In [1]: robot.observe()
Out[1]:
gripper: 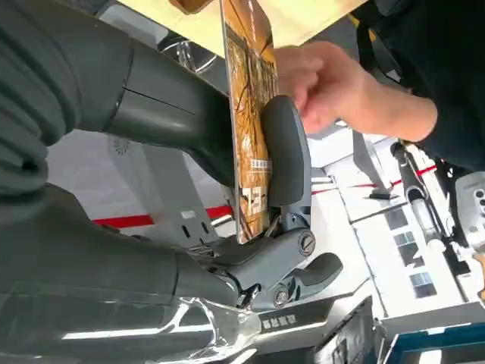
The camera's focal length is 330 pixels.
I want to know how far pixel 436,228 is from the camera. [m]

1.63

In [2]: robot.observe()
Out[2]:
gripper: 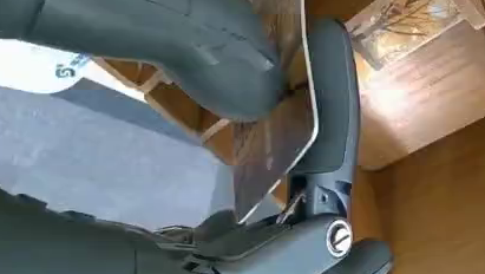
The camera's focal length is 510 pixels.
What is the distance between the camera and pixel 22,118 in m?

1.64

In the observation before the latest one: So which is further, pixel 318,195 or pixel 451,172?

pixel 318,195

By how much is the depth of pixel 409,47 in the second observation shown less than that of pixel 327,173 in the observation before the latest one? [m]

4.95

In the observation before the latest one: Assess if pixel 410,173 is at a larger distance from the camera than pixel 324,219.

no

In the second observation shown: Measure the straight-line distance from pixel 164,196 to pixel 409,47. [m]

2.03

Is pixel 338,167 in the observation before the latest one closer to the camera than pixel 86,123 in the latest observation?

no

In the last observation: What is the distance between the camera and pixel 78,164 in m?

1.89

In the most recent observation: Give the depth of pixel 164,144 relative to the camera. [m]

1.81

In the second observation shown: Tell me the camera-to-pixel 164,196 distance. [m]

2.16

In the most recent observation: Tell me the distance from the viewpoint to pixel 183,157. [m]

1.89

